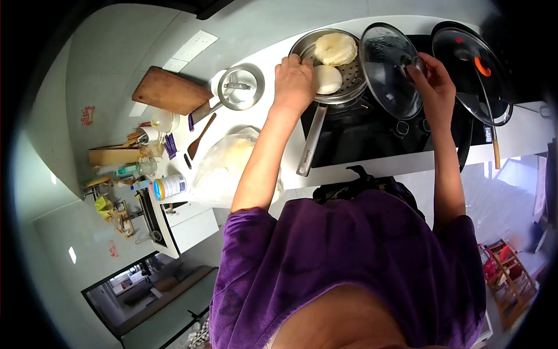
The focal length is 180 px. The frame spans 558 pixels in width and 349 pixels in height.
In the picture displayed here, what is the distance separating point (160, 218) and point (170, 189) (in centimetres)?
69.3

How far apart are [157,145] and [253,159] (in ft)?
3.791

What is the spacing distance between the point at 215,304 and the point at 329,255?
0.164 metres

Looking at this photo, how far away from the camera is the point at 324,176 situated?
0.708 metres

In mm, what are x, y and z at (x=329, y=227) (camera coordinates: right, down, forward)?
(61, 64, 252)

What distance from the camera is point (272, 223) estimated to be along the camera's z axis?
31.0cm

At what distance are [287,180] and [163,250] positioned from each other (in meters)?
1.645

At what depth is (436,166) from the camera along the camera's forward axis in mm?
258

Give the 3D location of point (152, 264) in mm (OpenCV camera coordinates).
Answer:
(-4323, 2575, 4058)

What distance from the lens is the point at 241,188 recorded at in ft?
1.038

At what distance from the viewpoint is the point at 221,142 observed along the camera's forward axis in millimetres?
595

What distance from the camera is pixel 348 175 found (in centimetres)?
74.6

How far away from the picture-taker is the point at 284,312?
0.510 ft

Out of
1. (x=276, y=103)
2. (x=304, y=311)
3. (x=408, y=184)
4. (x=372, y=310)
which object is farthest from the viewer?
(x=408, y=184)

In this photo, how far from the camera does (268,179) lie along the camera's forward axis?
0.310 m

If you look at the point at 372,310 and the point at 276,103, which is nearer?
the point at 372,310

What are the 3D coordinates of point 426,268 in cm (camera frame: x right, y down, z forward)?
(16.8, 10.3, 14.9)

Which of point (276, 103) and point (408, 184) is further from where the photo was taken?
point (408, 184)

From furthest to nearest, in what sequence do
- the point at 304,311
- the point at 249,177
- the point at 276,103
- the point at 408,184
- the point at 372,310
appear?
the point at 408,184, the point at 249,177, the point at 276,103, the point at 304,311, the point at 372,310

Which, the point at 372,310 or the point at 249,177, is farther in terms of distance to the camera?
the point at 249,177

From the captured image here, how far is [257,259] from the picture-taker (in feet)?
0.754

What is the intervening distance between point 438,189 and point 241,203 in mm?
387

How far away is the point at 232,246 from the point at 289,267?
9.9 cm
